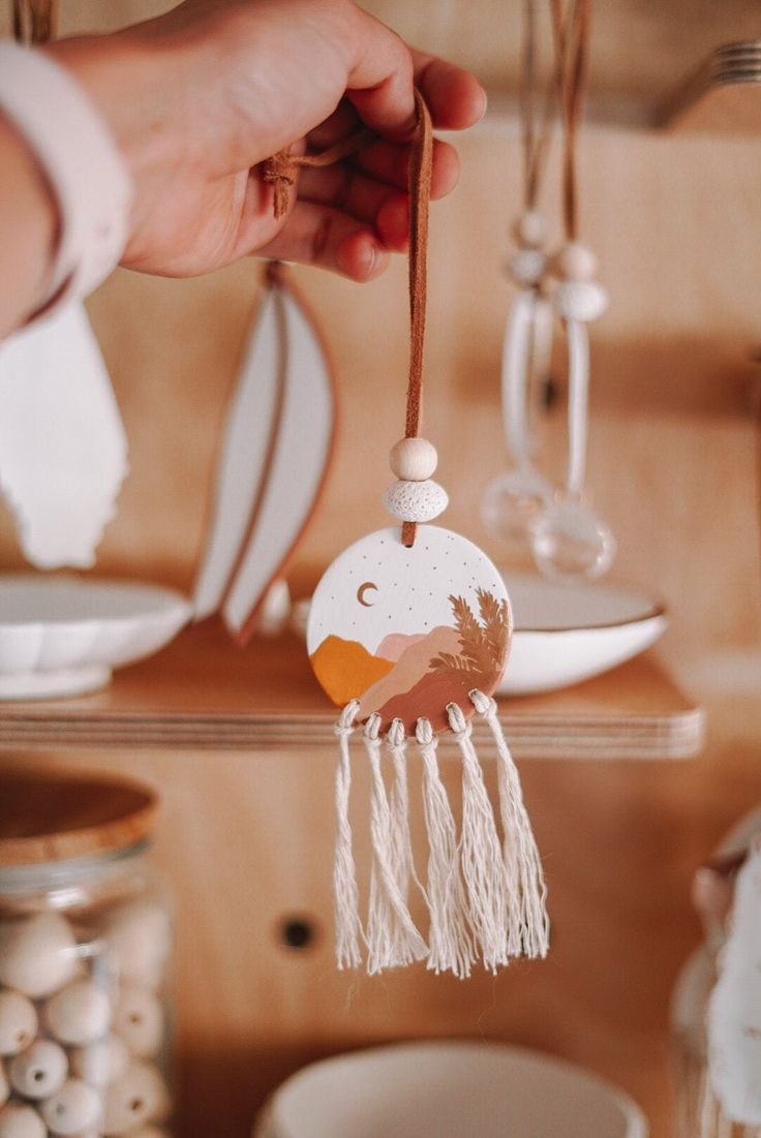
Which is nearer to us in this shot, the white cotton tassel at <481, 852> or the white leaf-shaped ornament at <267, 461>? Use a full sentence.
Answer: Between the white cotton tassel at <481, 852> and the white leaf-shaped ornament at <267, 461>, the one more in the foreground is the white cotton tassel.
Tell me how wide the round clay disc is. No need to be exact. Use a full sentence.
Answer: From the image, the width of the round clay disc is estimated at 6 centimeters.
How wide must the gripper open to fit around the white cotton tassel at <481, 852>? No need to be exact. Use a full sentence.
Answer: The width of the white cotton tassel at <481, 852> is 1 centimeter.
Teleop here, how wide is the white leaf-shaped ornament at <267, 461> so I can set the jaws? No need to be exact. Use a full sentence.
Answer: A grasp on the white leaf-shaped ornament at <267, 461> requires a jaw opening of about 4 centimeters.
